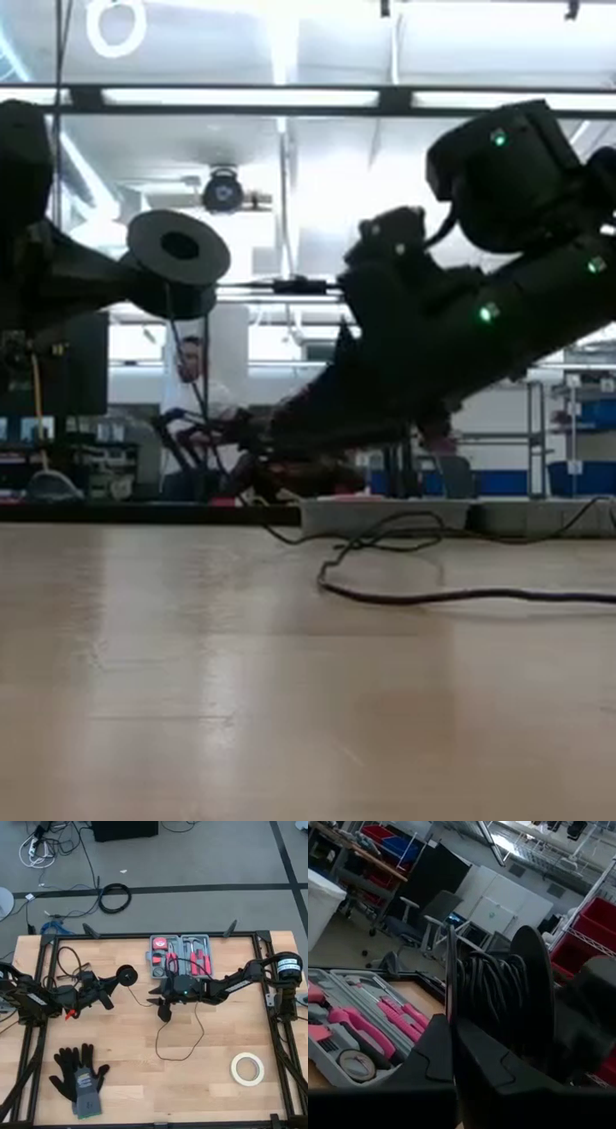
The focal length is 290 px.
I want to know how far the spot at [409, 1023] is from the camera. Use m.
Somewhere near 0.45 m.
In this picture, how far from the camera is the spot at [475, 921], in m?
Around 5.01 m.
distance camera the spot at [604, 970]
Use m.
I'd estimate 0.28 m.
Which one's nearer, the spot at [501, 1074] or the spot at [380, 889]?
The spot at [501, 1074], I think.
Can you tell how far the spot at [494, 834] is from the camera, in m?
The depth is 5.00 m.
Less than 3 m from the camera: is that where the spot at [310, 890] is?
Yes.
how far the spot at [604, 970] from the spot at [409, 1023]
Use m.
About 0.28 m, straight-line.
